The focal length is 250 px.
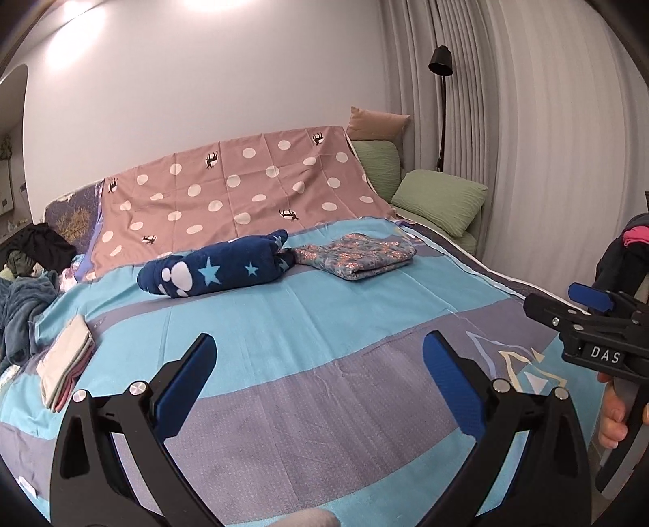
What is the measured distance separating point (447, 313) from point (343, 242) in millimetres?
364

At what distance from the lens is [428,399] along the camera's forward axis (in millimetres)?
236

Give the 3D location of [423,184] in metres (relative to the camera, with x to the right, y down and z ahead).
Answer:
(0.551, -0.425, 1.216)

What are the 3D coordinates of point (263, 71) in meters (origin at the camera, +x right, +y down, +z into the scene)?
(-0.336, -1.124, 1.113)

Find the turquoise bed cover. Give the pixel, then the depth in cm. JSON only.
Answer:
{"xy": [284, 324], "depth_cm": 37.7}

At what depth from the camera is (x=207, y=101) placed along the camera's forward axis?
3.508 ft

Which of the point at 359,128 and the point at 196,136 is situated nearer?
the point at 196,136

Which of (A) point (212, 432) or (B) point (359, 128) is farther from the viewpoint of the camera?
(B) point (359, 128)

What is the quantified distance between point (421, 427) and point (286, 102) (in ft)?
5.08

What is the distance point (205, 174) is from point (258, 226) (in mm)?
473

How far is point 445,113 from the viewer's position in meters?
1.10

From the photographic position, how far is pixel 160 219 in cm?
93.7

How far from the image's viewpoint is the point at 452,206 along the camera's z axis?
3.291 feet

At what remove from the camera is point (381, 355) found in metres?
0.31

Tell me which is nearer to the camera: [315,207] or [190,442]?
[190,442]

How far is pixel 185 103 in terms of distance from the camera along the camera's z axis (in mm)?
1022

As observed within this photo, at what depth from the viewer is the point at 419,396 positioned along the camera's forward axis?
24.3 cm

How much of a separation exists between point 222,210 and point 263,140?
50.2 centimetres
